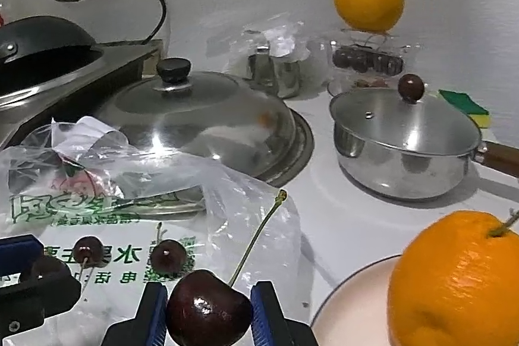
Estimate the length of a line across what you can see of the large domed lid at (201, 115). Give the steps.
True size: about 24.8 cm
Opposite edges: (116, 95), (311, 143)
Size in the image = sqrt((311 - 116)^2 + (143 - 95)^2) = 201 px
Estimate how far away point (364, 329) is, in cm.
20.7
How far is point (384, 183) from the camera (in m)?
0.32
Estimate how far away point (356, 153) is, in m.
0.33
